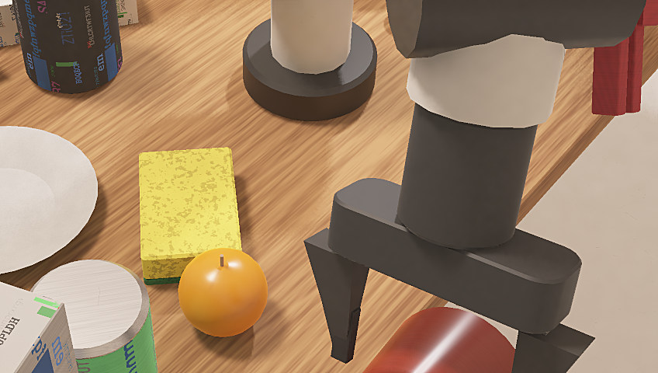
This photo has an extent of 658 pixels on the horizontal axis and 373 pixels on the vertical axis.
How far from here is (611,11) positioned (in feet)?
1.514

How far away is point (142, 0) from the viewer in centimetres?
104.2

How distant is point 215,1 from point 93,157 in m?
0.229

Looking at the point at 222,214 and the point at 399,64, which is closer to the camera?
the point at 222,214

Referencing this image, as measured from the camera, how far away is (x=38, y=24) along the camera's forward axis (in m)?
0.888

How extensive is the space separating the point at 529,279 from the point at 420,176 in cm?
6.8

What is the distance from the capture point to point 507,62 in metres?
0.471

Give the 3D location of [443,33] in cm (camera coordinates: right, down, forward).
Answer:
(4.8, -6.3, 46.0)

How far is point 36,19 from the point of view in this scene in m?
0.885

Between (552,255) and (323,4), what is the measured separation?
40.7cm

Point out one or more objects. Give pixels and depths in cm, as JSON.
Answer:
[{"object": "sponge", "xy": [185, 209], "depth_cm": 81.6}]

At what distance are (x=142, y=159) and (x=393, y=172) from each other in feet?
0.658

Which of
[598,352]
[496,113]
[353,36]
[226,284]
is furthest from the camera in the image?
[598,352]

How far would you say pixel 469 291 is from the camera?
1.705ft

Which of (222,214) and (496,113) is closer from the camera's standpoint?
(496,113)

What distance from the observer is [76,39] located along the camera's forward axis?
900 millimetres

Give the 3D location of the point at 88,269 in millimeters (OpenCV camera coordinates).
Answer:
(-146, 50, 671)

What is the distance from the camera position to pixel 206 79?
96.6 centimetres
